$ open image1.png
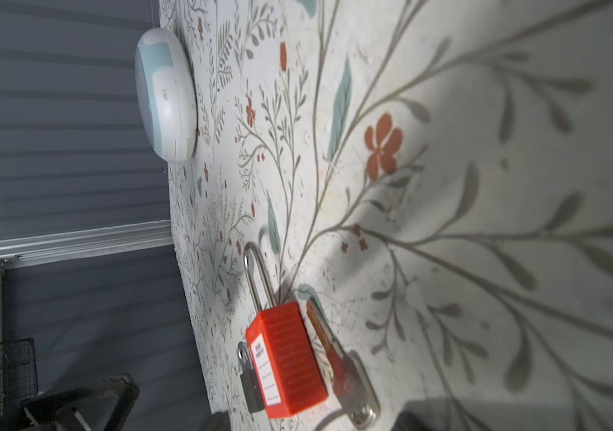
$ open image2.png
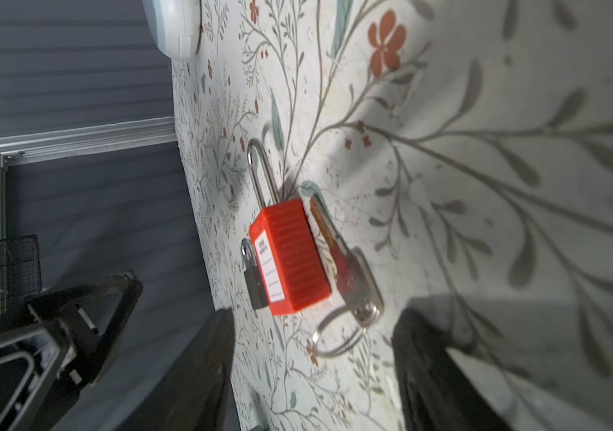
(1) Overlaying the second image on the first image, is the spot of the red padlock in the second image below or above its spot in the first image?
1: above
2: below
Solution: 1
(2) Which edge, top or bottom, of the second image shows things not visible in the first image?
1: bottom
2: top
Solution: 1
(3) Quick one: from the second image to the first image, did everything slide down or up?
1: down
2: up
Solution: 1
